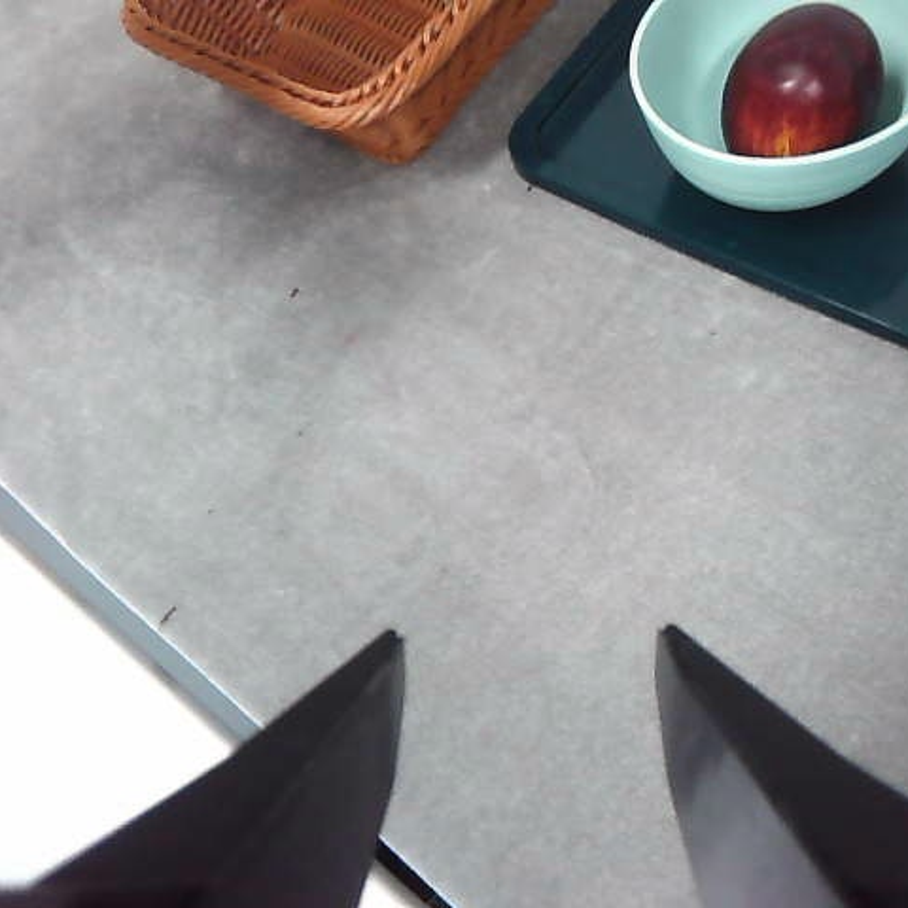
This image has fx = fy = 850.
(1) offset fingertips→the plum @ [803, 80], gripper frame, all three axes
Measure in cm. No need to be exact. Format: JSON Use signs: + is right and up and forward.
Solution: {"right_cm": 10, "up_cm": 9, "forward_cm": 24}
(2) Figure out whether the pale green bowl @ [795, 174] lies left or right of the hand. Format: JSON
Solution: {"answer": "right"}
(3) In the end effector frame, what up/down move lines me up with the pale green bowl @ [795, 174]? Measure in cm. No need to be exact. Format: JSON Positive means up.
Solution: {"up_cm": 5}
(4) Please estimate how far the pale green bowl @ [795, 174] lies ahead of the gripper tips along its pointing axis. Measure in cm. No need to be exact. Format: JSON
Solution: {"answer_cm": 21}
